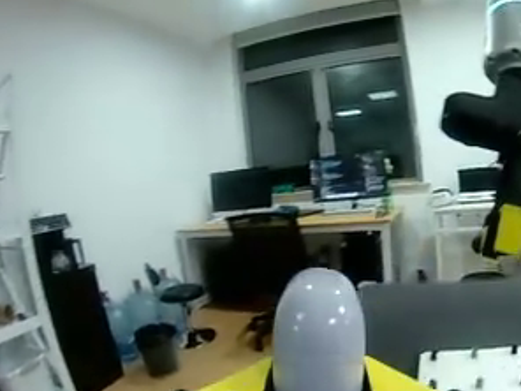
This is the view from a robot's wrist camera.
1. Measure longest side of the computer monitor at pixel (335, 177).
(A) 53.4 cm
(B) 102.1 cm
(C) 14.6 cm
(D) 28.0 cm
(A) 53.4 cm
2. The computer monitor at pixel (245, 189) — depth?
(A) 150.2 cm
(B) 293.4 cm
(B) 293.4 cm
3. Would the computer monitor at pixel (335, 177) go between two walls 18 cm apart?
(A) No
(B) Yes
(A) No
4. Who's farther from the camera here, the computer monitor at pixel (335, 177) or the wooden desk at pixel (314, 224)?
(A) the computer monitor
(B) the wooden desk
(A) the computer monitor
